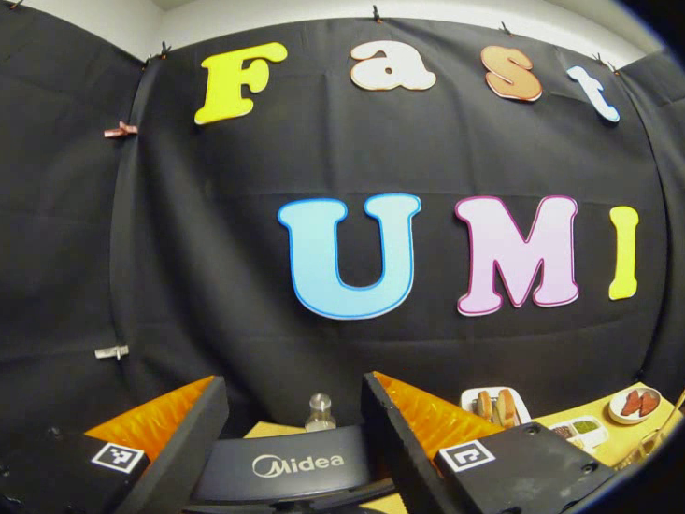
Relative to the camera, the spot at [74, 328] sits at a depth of 49 cm.
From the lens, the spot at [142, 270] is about 67 cm away.
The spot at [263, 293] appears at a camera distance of 67 cm.
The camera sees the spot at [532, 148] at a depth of 62 cm.
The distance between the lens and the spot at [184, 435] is 8 cm.
